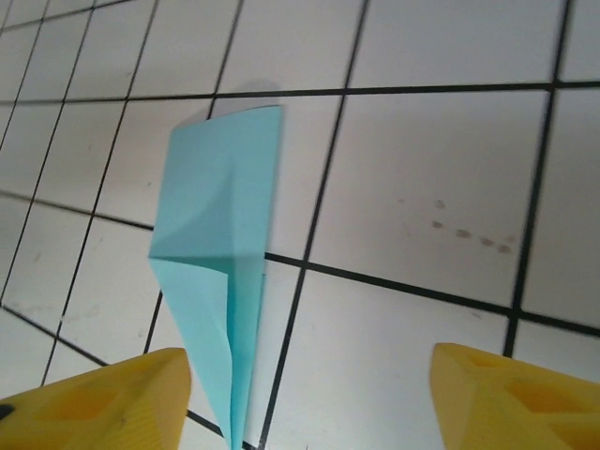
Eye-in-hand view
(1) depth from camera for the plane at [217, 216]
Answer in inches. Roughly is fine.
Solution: 9 inches or so.
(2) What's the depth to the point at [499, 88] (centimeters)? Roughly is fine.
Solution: I'd estimate 17 centimeters.
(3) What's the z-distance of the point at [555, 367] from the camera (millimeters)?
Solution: Maybe 140 millimeters.
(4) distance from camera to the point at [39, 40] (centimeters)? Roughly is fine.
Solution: Around 41 centimeters.
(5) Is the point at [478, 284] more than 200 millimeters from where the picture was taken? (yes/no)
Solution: No.
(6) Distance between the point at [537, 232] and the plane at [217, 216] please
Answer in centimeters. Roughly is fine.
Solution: 17 centimeters or so.
